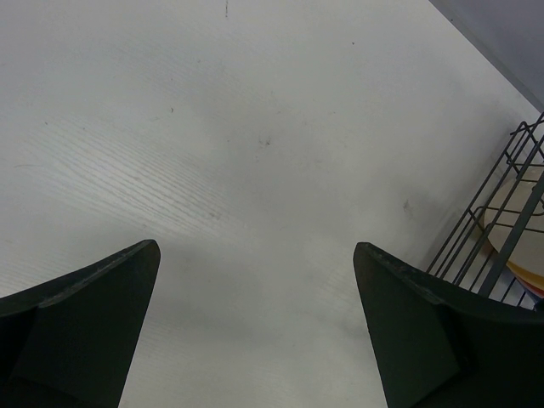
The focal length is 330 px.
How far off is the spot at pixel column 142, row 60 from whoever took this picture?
0.286 m
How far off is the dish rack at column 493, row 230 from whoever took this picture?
0.424 m
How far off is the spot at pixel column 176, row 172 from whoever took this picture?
0.294 m
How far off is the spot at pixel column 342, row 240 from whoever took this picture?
0.359 m
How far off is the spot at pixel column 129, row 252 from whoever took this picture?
0.123 m
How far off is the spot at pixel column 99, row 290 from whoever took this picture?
0.099 m
